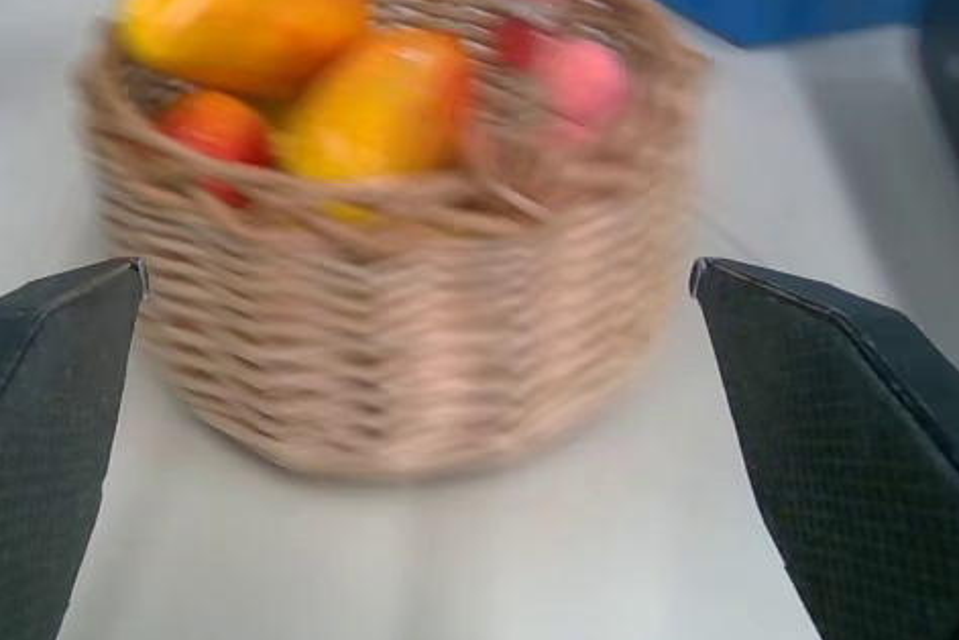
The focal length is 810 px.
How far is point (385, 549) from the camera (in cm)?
22.5
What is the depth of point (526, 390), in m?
0.21
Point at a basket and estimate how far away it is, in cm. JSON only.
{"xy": [426, 335], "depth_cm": 19.1}
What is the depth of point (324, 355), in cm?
20.6
